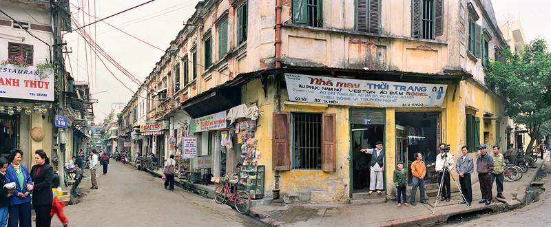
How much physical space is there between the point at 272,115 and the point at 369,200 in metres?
3.83

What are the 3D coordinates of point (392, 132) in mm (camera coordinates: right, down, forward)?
(3607, 585, 12211)

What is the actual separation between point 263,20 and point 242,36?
2.00m

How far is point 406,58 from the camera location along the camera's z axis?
12.3 metres

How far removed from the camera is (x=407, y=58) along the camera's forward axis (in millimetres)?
12352

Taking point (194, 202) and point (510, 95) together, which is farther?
point (510, 95)

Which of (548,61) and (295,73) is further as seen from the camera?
(548,61)

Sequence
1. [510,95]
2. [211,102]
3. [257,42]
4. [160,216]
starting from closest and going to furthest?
[160,216], [257,42], [211,102], [510,95]

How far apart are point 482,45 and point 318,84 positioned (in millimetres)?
9491

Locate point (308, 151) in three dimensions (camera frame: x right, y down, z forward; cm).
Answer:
(100, 114, 1183)

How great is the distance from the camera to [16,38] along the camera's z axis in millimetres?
13703

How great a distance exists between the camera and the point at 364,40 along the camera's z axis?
11977 mm

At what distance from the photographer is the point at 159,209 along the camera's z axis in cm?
1126

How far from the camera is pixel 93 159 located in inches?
686

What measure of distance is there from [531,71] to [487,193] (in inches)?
412

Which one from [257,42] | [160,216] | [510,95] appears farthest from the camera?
[510,95]

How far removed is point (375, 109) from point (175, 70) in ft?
52.7

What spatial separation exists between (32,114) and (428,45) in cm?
1371

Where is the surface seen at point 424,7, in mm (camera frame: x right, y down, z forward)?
(4802, -3427, 12727)

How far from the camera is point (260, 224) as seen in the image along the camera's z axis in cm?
984

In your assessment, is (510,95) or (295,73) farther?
(510,95)

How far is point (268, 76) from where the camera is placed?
11.7 metres

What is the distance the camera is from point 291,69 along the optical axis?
11.1 m
